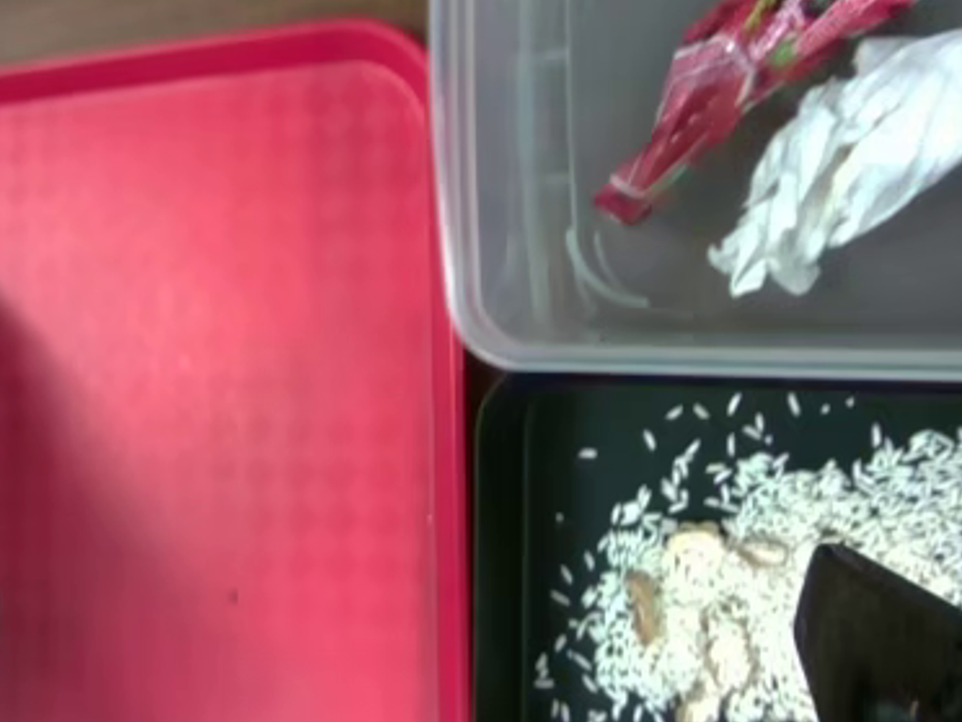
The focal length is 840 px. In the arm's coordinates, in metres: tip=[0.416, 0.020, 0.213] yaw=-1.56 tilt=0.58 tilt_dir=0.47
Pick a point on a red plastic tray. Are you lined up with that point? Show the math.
Red plastic tray: at (159, 355)
Going straight down, the gripper lands at: (563, 421)
Offset right in the image ≈ -0.170 m
Offset up in the image ≈ 0.021 m
Image right, in the arm's axes = (cos(yaw), sin(yaw)) = (cos(-1.56), sin(-1.56)) = (0.011, -1.000)
Image up, in the arm's axes = (-sin(yaw), cos(yaw)) = (1.000, 0.011)
Move = offset right · image right + offset up · image up = -0.170 · (0.011, -1.000) + 0.021 · (1.000, 0.011) = (0.019, 0.170) m
Target = tip + move = (0.416, 0.020) + (0.019, 0.170) = (0.435, 0.190) m
Distance to move = √(0.019² + 0.170²) = 0.171 m
Lined up (within 0.02 m)? 0.171 ≥ 0.02, so no
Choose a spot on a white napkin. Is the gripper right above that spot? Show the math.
White napkin: at (888, 125)
Going straight down, the gripper lands at: (563, 421)
Offset right in the image ≈ 0.099 m
Offset up in the image ≈ 0.093 m
Image right, in the arm's axes = (cos(yaw), sin(yaw)) = (cos(-1.56), sin(-1.56)) = (0.011, -1.000)
Image up, in the arm's axes = (-sin(yaw), cos(yaw)) = (1.000, 0.011)
Move = offset right · image right + offset up · image up = 0.099 · (0.011, -1.000) + 0.093 · (1.000, 0.011) = (0.094, -0.098) m
Target = tip + move = (0.416, 0.020) + (0.094, -0.098) = (0.510, -0.078) m
Distance to move = √(0.094² + (-0.098)²) = 0.136 m
Lined up (within 0.02 m)? 0.136 ≥ 0.02, so no
